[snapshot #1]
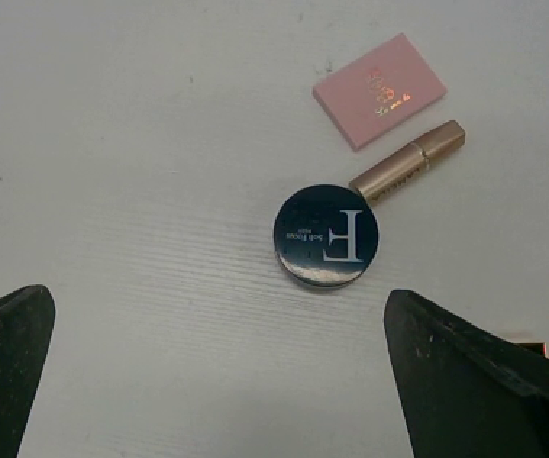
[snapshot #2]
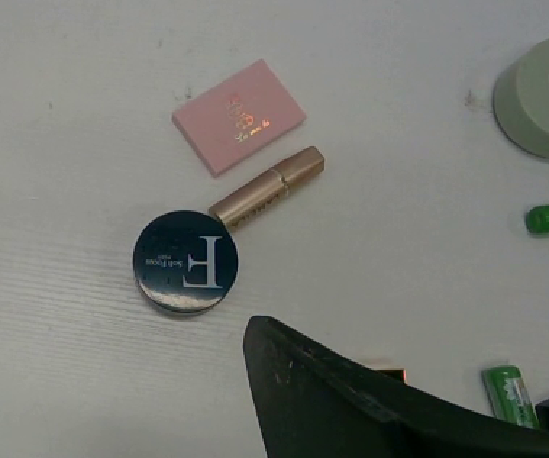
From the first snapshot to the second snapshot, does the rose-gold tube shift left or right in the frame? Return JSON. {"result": "left"}
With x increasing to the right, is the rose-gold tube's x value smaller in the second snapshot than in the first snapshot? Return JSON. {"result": "yes"}
